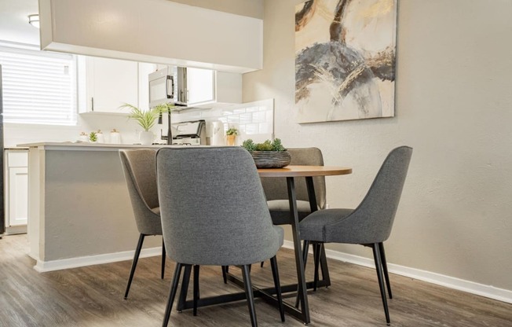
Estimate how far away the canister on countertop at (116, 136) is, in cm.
560.9
